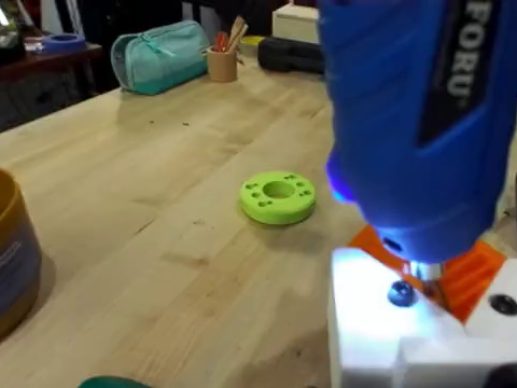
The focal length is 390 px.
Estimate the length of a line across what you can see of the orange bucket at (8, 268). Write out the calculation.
Actual size: about 12.5 cm
Edges: (8, 172), (8, 333)
Size in the image = 333 - 172 = 161 px
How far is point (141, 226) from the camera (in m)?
0.42
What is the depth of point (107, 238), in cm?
40.0
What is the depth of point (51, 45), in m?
1.13
